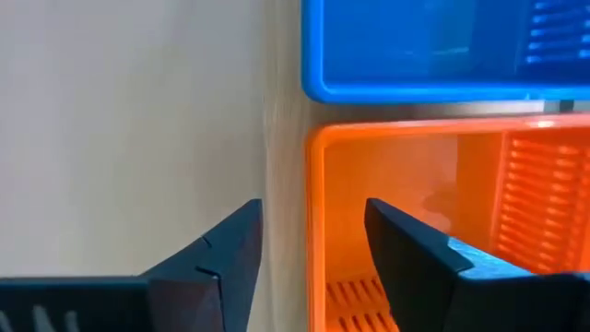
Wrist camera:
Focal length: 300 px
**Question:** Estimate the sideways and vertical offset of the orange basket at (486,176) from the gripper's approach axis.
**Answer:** 14.8 cm right, 3.7 cm down

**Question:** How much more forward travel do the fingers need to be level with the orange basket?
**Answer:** 13.1 cm

